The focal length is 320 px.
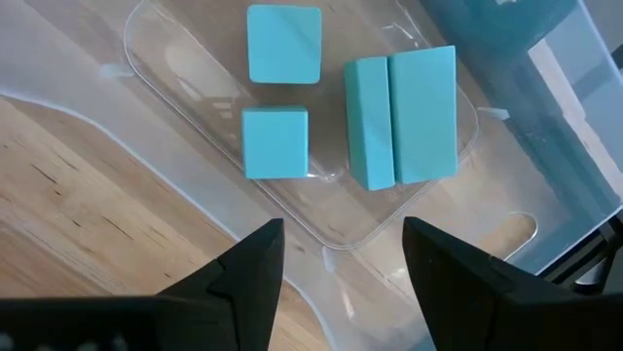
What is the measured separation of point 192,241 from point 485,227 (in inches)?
7.56

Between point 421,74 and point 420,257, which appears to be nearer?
point 420,257

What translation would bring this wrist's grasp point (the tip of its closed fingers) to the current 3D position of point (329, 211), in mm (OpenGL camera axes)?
(-3, -4, -92)

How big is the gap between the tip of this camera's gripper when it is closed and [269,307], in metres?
0.04

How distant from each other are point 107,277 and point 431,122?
20.6 cm

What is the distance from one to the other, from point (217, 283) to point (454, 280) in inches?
2.08

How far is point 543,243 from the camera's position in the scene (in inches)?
8.66

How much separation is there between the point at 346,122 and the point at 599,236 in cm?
18.0

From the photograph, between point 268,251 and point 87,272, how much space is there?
169 millimetres

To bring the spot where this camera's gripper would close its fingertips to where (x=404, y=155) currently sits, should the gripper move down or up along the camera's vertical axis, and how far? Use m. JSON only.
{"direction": "up", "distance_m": 0.028}

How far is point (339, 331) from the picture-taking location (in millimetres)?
229

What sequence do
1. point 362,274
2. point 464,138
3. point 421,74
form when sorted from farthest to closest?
point 362,274 → point 464,138 → point 421,74

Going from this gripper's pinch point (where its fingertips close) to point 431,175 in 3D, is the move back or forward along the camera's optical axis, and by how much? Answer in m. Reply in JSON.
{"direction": "forward", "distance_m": 0.046}

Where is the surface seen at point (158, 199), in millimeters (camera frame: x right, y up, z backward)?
(-93, -13, -182)

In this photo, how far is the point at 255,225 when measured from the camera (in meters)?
0.20

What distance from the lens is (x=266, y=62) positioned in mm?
129

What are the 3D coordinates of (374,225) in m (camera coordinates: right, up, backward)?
(0.038, -0.033, -0.210)

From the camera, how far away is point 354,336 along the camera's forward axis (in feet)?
0.76

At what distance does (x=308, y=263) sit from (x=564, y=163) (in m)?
0.18

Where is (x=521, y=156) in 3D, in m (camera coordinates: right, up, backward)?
(0.131, 0.013, -0.201)

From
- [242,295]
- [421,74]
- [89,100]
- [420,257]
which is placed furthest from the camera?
[89,100]

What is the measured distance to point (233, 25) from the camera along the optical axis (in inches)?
6.41

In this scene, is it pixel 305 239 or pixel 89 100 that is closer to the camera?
pixel 89 100

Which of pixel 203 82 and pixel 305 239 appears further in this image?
pixel 305 239

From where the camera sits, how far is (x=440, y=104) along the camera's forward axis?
0.14 m

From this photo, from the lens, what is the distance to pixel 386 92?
142mm

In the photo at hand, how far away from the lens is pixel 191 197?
7.28 inches
